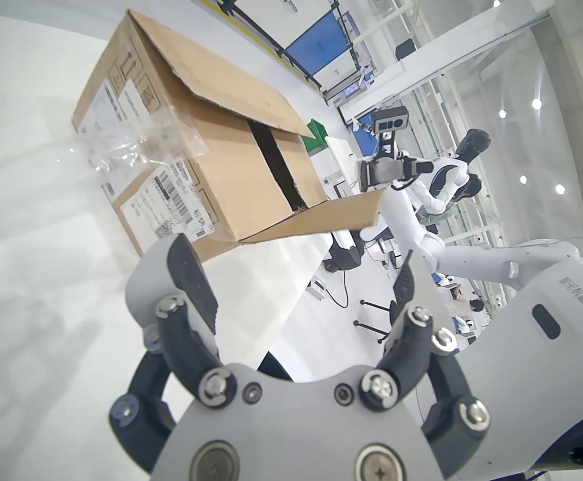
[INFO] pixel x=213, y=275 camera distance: 14.0 inches
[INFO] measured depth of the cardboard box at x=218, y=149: 8.6 inches
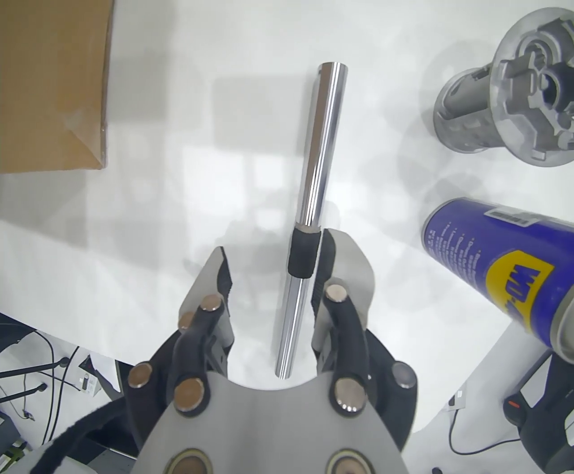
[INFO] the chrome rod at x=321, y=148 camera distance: 5.1 inches
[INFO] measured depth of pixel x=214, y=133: 5.6 inches
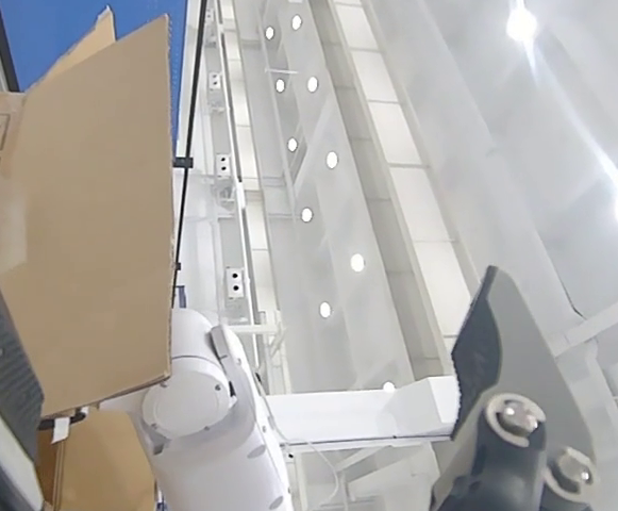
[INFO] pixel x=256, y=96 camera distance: 307.7 inches
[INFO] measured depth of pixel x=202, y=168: 283.4 inches
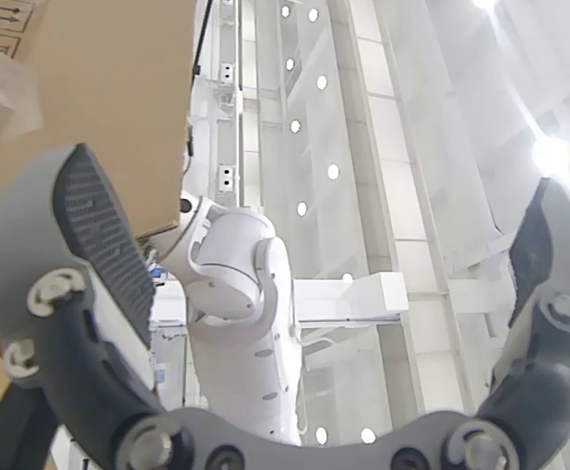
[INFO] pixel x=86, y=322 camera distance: 3.4 inches
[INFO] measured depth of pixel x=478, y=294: 196.8 inches
